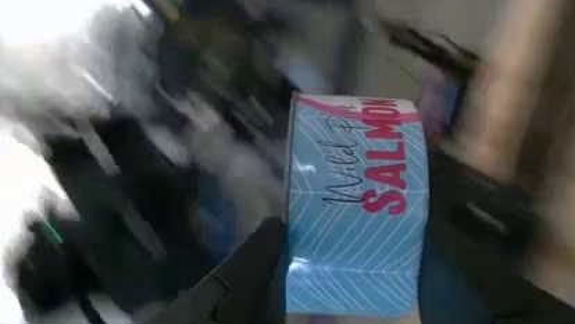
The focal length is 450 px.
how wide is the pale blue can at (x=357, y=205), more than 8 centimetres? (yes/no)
No
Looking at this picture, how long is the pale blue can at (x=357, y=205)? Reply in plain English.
It's 5.6 centimetres long.
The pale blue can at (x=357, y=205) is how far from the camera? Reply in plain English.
10.4 centimetres, roughly.
